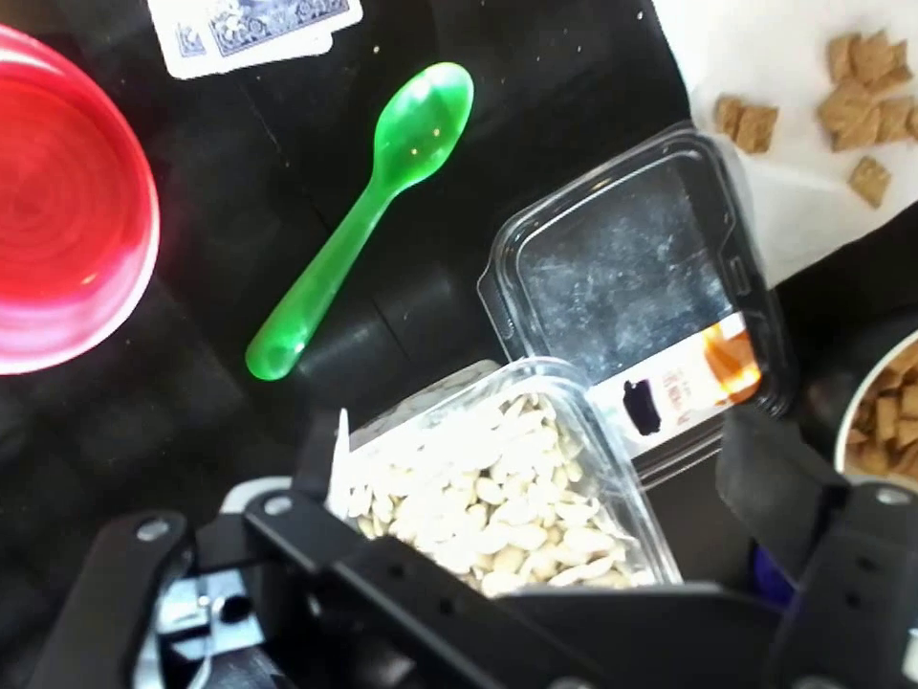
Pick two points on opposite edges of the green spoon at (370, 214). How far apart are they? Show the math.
Physical size ≈ 16.1 cm
Edges: (276, 380), (456, 63)
Size in the image = √((456 - 276)² + (380 - 63)²) = 365 px
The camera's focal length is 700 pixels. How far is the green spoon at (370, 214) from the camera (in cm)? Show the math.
Depth = focal length × physical size / size in the image = 700 × 16.1 / 365 = 30.9 cm
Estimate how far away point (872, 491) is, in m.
0.118
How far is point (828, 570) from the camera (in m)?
0.090
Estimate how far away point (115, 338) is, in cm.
31.2
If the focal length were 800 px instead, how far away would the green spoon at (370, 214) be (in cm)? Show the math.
Depth = focal length × physical size / size in the image = 800 × 16.1 / 365 = 35.3 cm
